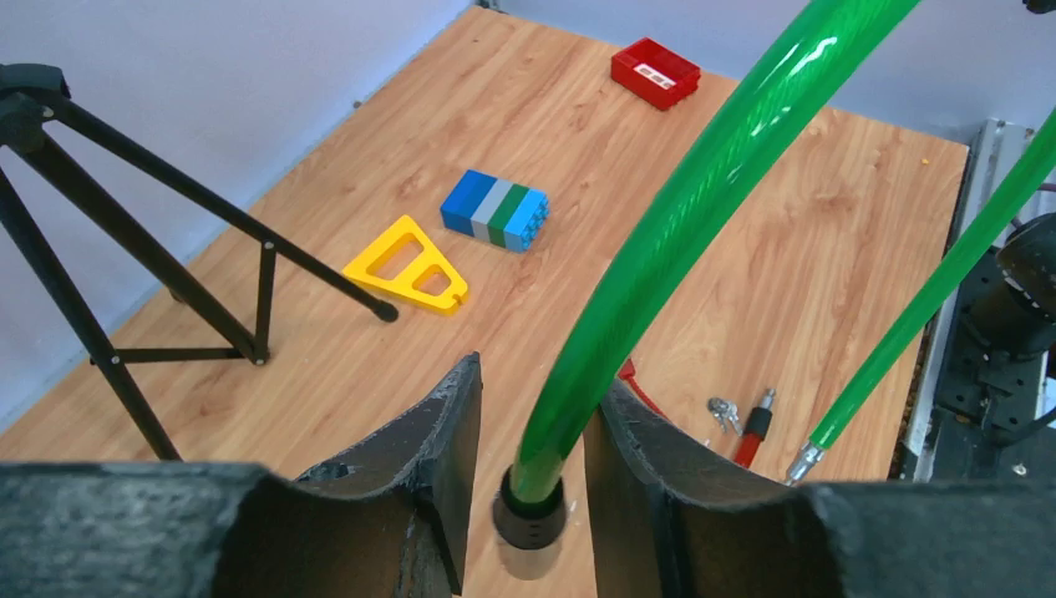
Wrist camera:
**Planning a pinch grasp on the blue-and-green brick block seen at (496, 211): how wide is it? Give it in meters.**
Roughly 0.070 m.

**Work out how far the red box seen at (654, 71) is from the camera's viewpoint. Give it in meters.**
Roughly 0.704 m.

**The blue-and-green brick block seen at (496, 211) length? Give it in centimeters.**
Roughly 10.4 cm.

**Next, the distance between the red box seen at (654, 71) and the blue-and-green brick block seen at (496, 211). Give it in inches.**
Roughly 12.5 in.

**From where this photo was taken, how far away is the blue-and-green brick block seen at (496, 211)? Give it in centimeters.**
Roughly 56.4 cm.

